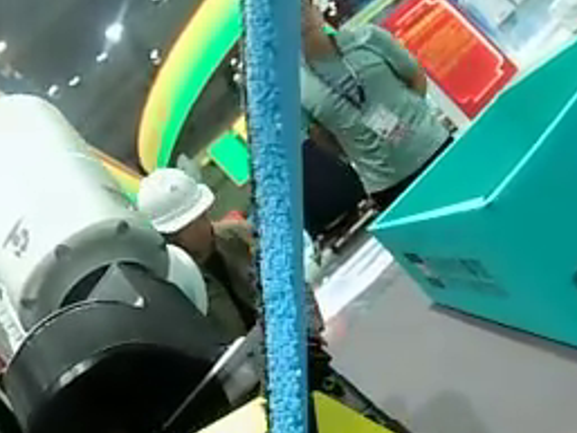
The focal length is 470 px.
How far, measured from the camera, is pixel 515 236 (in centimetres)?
27.4

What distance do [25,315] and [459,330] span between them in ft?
1.437

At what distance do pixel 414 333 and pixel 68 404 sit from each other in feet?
1.747

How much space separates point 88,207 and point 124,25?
285.64 inches

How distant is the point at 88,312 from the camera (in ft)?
0.515

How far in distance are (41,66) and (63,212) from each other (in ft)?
22.657

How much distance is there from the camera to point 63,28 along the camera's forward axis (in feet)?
18.726

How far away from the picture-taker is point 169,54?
745.0 centimetres

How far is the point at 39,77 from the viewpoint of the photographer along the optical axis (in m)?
5.970

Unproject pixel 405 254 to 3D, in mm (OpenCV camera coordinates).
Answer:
(138, 45, 551)

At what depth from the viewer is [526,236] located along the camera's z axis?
27.1cm

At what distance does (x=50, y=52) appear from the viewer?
5822 mm

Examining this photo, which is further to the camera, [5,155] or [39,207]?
[5,155]

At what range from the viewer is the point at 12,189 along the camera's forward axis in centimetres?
23.9

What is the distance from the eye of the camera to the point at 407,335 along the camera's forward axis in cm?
61.6

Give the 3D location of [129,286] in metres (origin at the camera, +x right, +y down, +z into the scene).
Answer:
(-0.069, 0.030, 0.196)

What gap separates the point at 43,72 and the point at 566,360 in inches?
281.05

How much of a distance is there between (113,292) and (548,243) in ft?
0.828

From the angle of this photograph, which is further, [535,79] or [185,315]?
[535,79]

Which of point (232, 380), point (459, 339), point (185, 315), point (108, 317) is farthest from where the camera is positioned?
point (459, 339)

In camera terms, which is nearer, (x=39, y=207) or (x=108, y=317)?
(x=108, y=317)

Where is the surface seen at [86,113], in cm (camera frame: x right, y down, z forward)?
(-330.1, -169.8, 717.9)

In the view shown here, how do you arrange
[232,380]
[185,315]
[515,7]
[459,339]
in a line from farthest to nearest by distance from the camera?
[515,7], [459,339], [185,315], [232,380]
